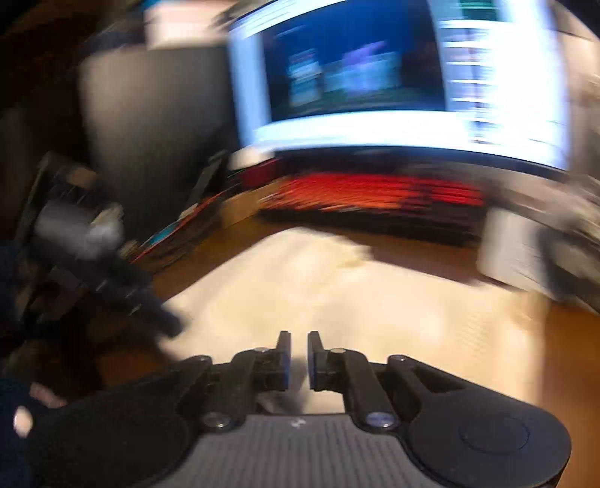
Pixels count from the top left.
How far does the camera sit from the spot at pixel [277, 109]? No need to be exact. Say it as you would aloud.
Forty-nine centimetres
Straight-line distance, the spot at pixel [476, 74] to the spot at pixel [331, 285]? No need to be exact. Say it as you would aloud.
Thirty-six centimetres
What's the distance to the spot at pixel [331, 285] from the camera position? No need to be exact. Say it as you would aloud.
Twenty-five centimetres
Figure out whether the spot at pixel [209, 182] or the spot at pixel [476, 74] is nearer the camera.
The spot at pixel [476, 74]
Between the spot at pixel [398, 163] and the spot at pixel [437, 57], which is nearer the lens?
The spot at pixel [437, 57]
What's the depth to the spot at pixel [267, 354]? No need to be exact. Say it as you would aloud.
Eleven centimetres
